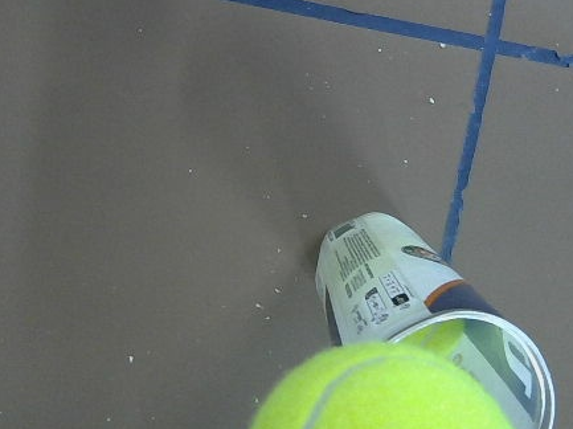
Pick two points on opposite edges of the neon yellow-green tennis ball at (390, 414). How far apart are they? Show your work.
Physical span ≈ 6.7 cm
Endpoints: (257, 414), (502, 414)
Span in the image = 502 - 257 = 245 px
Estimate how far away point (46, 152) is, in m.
0.40
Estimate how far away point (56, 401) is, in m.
0.42
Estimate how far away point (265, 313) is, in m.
0.42
